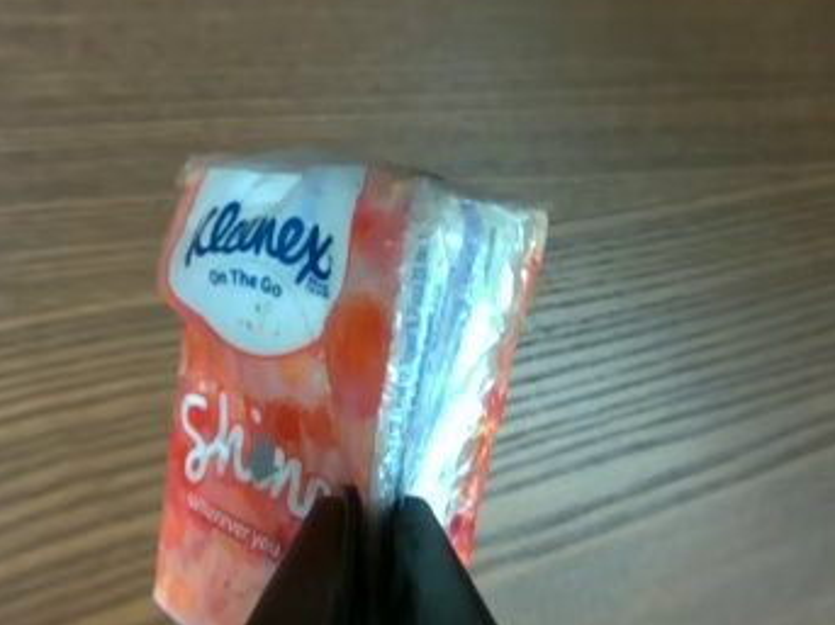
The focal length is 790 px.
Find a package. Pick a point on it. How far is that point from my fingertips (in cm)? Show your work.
Where the fingertips would meet: pixel (370, 536), depth: about 9.5 cm
Package: pixel (349, 273), depth: about 9.7 cm
Ahead = object depth - fingertip depth = 9.7 - 9.5 = 0.2 cm
Right of the fingertips: about -0.3 cm
Down from the fingertips: about -3.2 cm
Straight-line distance = sqrt(ahead^2 + right^2 + down^2) = sqrt(0.2^2 + (-0.3)^2 + (-3.2)^2) = 3.2 cm
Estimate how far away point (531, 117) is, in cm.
25.6
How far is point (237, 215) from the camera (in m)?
0.110
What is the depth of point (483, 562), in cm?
30.8
